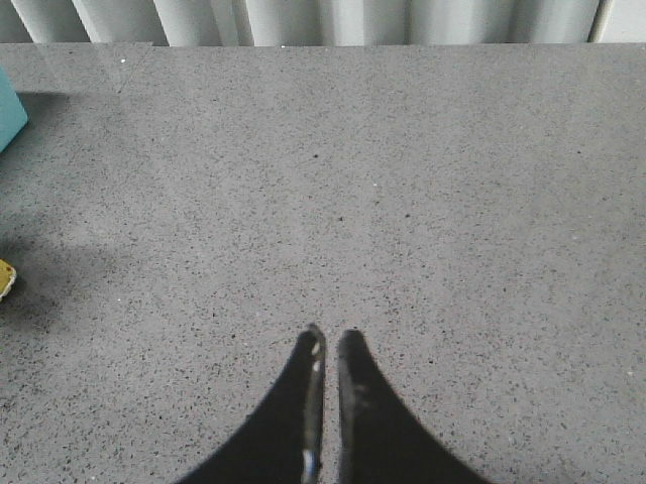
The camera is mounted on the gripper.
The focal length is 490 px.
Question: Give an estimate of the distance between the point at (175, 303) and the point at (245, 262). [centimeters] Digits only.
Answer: 6.5

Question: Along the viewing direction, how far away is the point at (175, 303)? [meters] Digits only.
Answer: 0.398

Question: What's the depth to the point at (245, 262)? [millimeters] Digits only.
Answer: 418

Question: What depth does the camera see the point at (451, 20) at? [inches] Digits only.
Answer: 23.5

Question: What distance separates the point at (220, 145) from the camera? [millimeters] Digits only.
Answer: 521

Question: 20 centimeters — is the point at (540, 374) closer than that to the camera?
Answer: no

